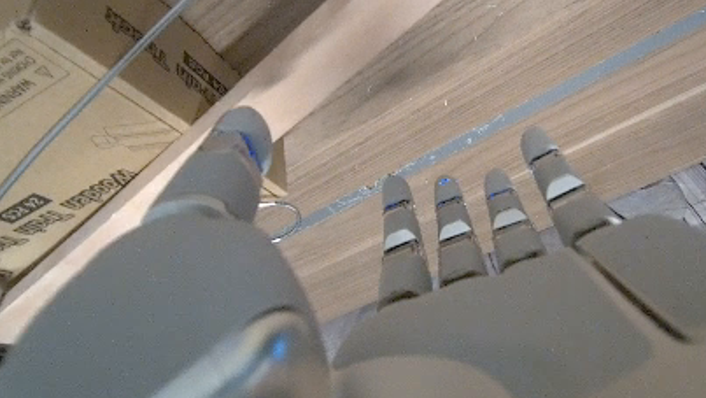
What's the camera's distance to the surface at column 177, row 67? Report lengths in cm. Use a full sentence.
The camera sees the surface at column 177, row 67 at a depth of 21.1 cm.
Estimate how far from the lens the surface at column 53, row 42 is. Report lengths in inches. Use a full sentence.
The surface at column 53, row 42 sits 6.4 in from the camera.
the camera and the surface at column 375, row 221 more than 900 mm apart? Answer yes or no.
no
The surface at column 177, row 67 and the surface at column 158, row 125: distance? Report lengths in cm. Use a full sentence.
The distance of the surface at column 177, row 67 from the surface at column 158, row 125 is about 3.1 cm.
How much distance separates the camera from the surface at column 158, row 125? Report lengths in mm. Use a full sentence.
The depth of the surface at column 158, row 125 is 200 mm.
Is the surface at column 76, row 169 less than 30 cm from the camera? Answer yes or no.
yes
